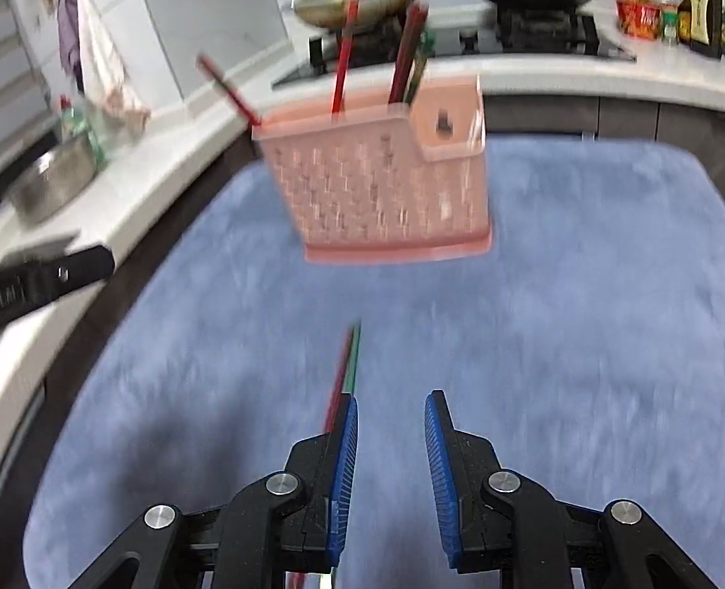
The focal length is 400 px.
[request] Figure out whether the spot at pixel (407, 408) or the spot at pixel (321, 553) is nearer the camera.
[reply] spot at pixel (321, 553)
[request] How far off is the spot at pixel (174, 334) from the spot at pixel (321, 553)? Measure in cm. Number only.
[reply] 37.2
[request] I'm trying to figure out how much farther back the spot at pixel (174, 334) is than the spot at pixel (643, 274). Any idea? Measure in cm. Number only.
[reply] 10.0
[request] Estimate the extra distance from the camera to the spot at pixel (571, 32) compared with the spot at pixel (584, 560). Measure in cm. Number only.
[reply] 60.7
[request] Range to the spot at pixel (361, 499)? Measure in cm. Number only.
[reply] 23.0
